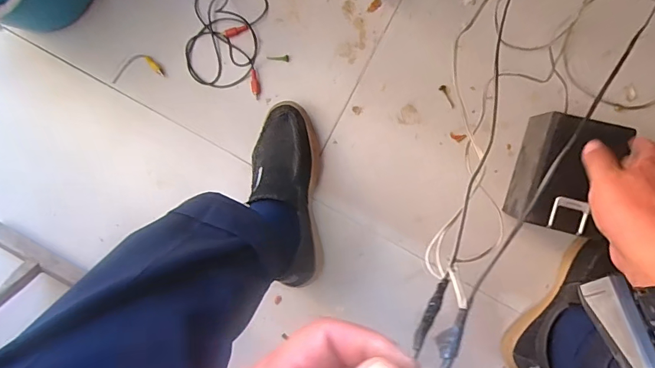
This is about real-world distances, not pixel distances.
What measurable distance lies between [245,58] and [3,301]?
1.710 ft

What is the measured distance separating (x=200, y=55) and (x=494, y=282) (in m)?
0.566

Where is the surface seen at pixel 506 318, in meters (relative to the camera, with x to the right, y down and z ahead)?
(0.267, 0.200, 0.613)

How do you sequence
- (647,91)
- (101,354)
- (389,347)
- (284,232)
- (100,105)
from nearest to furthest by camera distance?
(389,347), (101,354), (284,232), (647,91), (100,105)

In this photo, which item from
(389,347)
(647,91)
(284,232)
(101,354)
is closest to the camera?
(389,347)

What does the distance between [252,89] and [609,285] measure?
503 millimetres

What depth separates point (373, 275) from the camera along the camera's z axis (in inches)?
24.20

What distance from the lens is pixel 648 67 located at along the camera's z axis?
22.15 inches

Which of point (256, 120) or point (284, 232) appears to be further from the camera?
point (256, 120)

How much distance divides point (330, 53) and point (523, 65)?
0.271 meters

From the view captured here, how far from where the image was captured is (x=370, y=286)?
0.614 meters

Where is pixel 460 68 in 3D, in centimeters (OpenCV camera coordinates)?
(18.9, -16.4, 58.4)

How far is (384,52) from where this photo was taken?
1.975 ft

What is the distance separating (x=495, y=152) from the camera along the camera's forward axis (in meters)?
0.600

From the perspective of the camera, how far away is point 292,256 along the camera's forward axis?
53.4cm

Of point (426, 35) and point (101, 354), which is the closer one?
point (101, 354)

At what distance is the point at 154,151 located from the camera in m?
0.652

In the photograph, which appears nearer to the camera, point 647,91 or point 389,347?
point 389,347

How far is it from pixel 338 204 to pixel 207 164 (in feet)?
0.700

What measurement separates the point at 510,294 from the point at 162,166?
57.1cm

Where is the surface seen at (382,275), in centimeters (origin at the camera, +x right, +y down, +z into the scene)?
(8.2, 13.7, 61.3)

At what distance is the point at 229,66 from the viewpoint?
62.7 centimetres

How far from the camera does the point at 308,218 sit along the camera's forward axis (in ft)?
1.889
